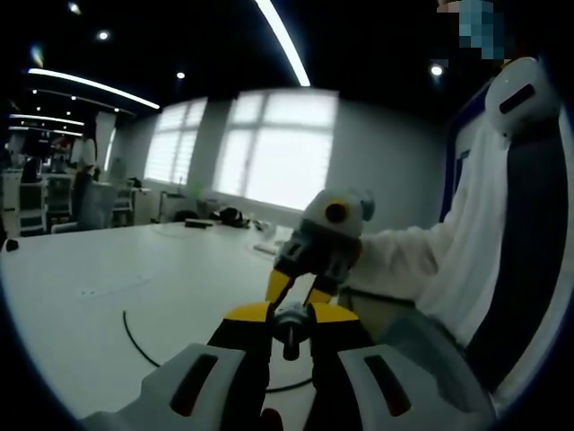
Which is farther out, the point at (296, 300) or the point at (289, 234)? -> point at (289, 234)
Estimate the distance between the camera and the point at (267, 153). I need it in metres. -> 2.55
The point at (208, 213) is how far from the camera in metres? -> 1.80
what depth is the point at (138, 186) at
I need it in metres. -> 2.71
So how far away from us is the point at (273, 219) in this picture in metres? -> 2.59
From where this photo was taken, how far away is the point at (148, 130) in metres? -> 3.26
